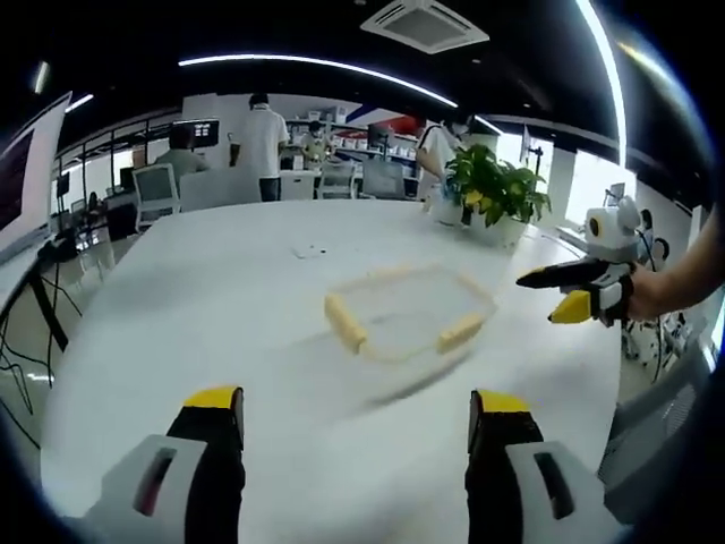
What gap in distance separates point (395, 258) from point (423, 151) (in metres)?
1.39

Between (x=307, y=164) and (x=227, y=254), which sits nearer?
(x=227, y=254)

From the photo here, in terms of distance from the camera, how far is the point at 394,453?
6.12 inches

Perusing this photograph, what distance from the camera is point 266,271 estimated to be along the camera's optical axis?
1.312ft

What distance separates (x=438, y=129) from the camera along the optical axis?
4.660ft

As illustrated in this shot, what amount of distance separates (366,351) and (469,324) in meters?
0.10

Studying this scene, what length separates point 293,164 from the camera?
15.226ft

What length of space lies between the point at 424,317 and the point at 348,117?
623.9 cm

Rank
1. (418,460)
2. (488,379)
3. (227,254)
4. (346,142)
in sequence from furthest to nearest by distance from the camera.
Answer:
1. (346,142)
2. (227,254)
3. (488,379)
4. (418,460)

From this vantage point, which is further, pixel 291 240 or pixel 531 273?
pixel 291 240

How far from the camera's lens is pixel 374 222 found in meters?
0.75

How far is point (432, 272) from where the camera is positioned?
0.30 metres

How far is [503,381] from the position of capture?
225 millimetres

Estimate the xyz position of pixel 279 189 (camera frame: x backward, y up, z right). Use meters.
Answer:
(-2.569, 1.064, -0.935)

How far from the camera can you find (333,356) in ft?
0.82

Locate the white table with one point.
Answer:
(204, 295)

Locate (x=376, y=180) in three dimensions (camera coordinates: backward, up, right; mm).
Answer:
(-2356, 1042, 185)

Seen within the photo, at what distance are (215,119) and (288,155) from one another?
2397 mm
